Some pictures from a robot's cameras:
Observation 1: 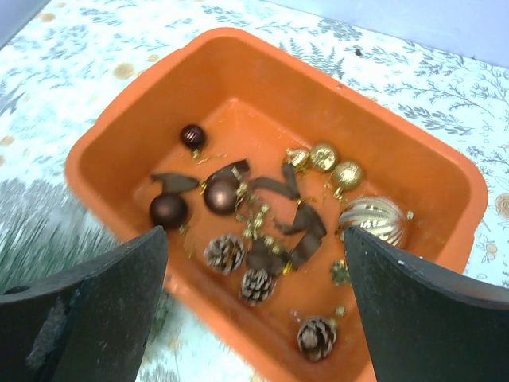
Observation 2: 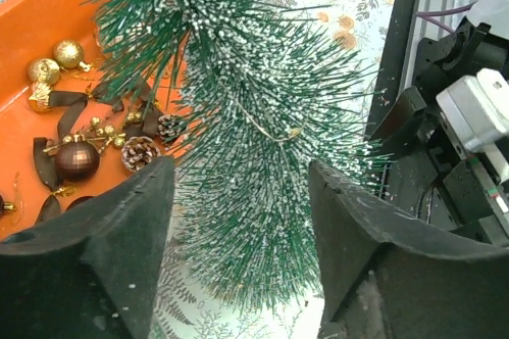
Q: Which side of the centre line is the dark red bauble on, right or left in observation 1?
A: Left
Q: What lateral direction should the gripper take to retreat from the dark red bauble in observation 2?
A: Right
